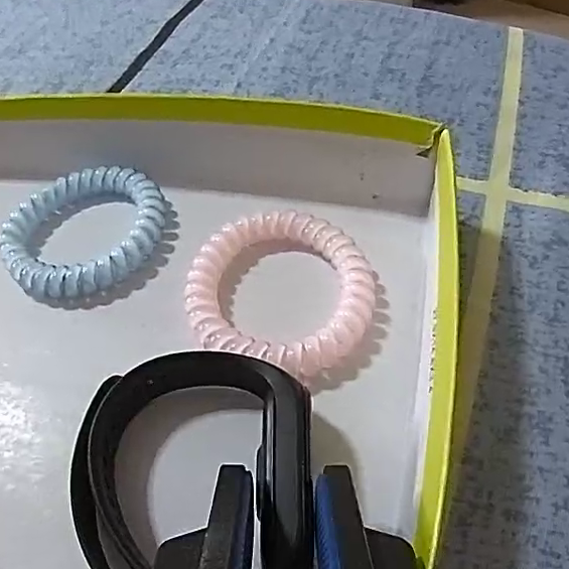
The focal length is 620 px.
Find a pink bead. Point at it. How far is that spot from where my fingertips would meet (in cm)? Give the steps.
Where the fingertips would meet: at (283, 502), depth: about 12.9 cm
Pink bead: at (308, 357), depth: about 15.3 cm
Ahead = object depth - fingertip depth = 15.3 - 12.9 = 2.4 cm
Right of the fingertips: about 0.6 cm
Down from the fingertips: about -3.0 cm
Distance = sqrt(ahead^2 + right^2 + down^2) = sqrt(2.4^2 + 0.6^2 + (-3.0)^2) = 3.9 cm
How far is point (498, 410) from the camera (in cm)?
15.0
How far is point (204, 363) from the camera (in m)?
0.14
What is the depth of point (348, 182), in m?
0.18
